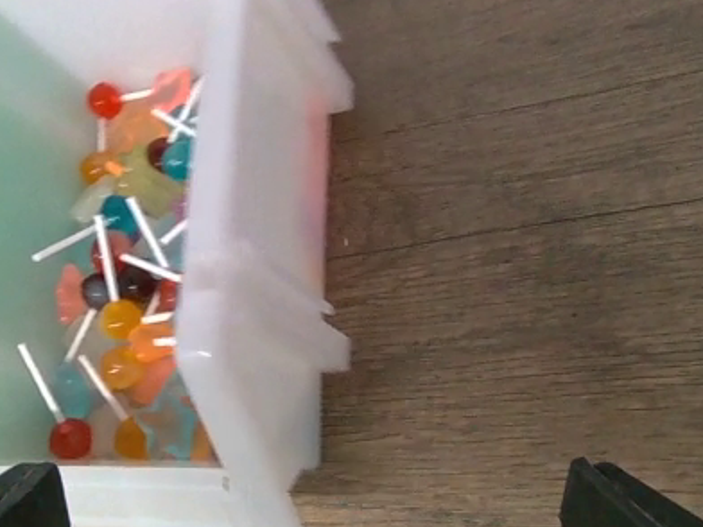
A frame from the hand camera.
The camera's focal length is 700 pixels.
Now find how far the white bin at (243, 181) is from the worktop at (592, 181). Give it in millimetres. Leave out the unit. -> 102
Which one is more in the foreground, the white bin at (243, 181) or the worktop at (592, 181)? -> white bin
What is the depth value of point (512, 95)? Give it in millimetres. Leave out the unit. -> 221
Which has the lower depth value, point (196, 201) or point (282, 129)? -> point (196, 201)
